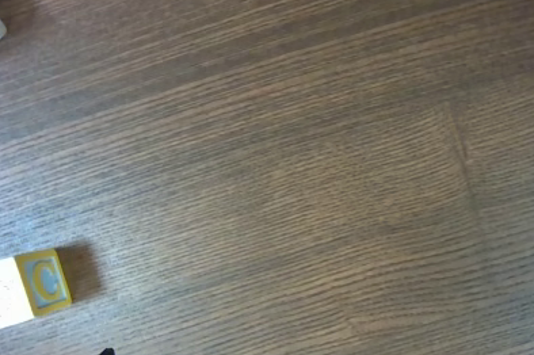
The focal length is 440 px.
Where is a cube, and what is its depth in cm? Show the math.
Location: (12, 290)
Endpoints: (2, 259), (21, 321)
Size in the image = √((21 − 2)² + (321 − 259)²) = 65 px
Real size ≈ 2.9 cm
Depth = focal length × real size ÷ size in the image = 440 × 2.9 ÷ 65 = 19.6 cm
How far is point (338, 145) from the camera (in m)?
0.22
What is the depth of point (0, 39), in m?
0.22
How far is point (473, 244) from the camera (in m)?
0.22
